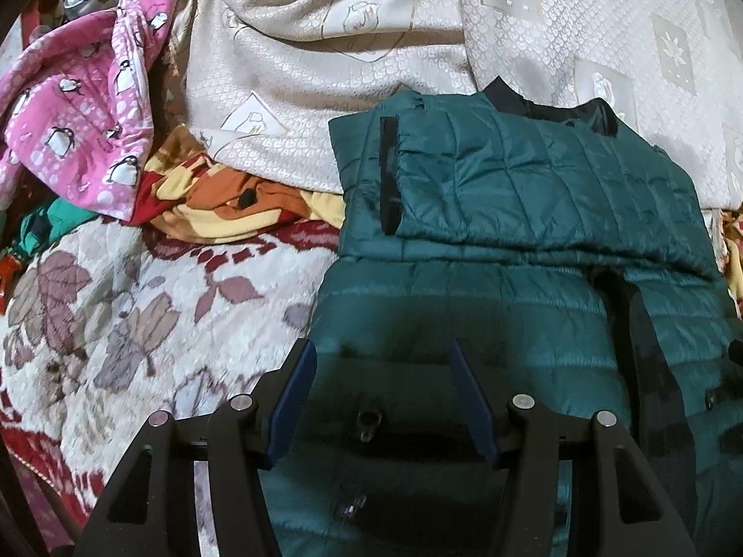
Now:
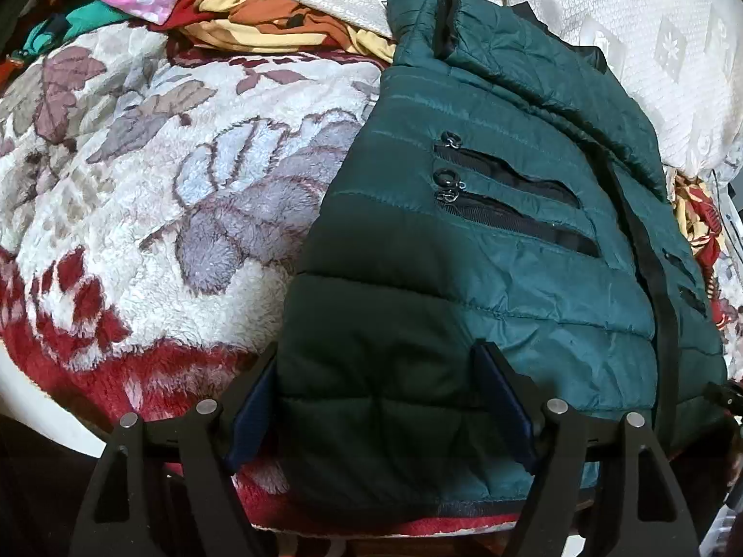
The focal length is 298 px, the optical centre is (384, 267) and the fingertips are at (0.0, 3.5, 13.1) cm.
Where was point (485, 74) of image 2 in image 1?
[449, 240]
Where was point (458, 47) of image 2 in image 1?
[404, 214]
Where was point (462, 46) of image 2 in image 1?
[408, 212]
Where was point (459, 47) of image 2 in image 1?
[405, 215]
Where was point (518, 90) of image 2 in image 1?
[498, 244]
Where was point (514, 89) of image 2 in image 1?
[493, 244]
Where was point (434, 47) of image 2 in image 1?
[382, 216]
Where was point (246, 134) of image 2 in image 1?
[193, 397]
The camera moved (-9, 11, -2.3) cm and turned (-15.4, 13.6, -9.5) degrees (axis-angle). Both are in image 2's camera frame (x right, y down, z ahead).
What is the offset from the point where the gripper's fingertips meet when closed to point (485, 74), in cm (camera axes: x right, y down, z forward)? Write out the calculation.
Match in image 1: (449, 240)
Lens distortion: too large to triangulate
Depth by eye ≈ 22.3 cm
Right of the camera ≈ 9.5 cm
Down from the camera ≈ -18.0 cm
Offset = (right, down, depth) - fingertips = (9.5, -18.0, 22.3) - (0.0, 3.5, 13.1) = (9.5, -21.5, 9.2) cm
Between the fingers? no
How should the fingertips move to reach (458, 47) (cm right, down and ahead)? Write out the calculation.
Match in image 1: (404, 214)
Lens distortion: too large to triangulate
Depth by eye ≈ 21.1 cm
Right of the camera ≈ 6.9 cm
Down from the camera ≈ -20.2 cm
Offset = (right, down, depth) - fingertips = (6.9, -20.2, 21.1) - (0.0, 3.5, 13.1) = (6.9, -23.7, 8.0) cm
Between the fingers? no
